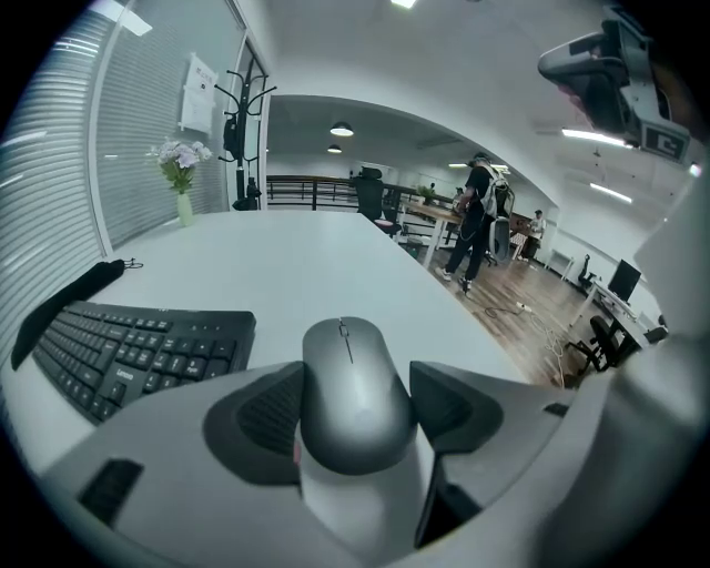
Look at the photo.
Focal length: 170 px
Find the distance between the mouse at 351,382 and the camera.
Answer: Roughly 7.4 centimeters.
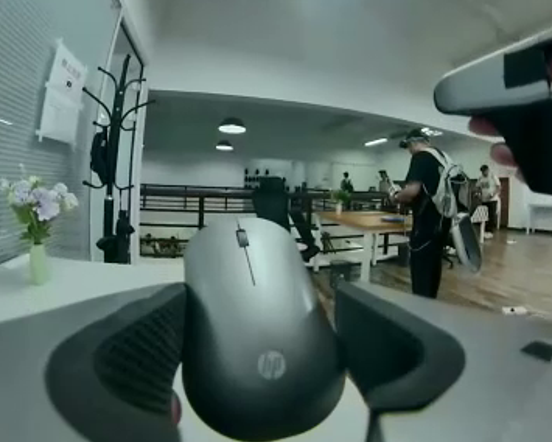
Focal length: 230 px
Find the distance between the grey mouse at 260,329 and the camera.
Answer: Roughly 8.1 centimeters.
